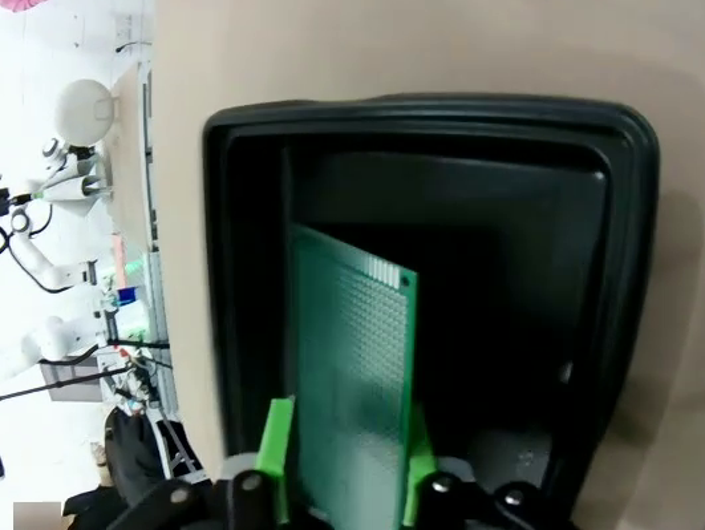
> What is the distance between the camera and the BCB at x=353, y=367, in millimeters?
The BCB at x=353, y=367 sits about 142 mm away.
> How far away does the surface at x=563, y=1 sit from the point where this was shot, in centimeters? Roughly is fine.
The depth is 11 cm.
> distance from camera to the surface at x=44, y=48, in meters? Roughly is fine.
I'd say 2.26 m.
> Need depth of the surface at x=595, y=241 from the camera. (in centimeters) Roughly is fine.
Estimated at 10 cm.
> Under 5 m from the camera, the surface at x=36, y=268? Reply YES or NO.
YES
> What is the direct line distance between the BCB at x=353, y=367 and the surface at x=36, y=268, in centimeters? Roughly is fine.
About 240 cm apart.
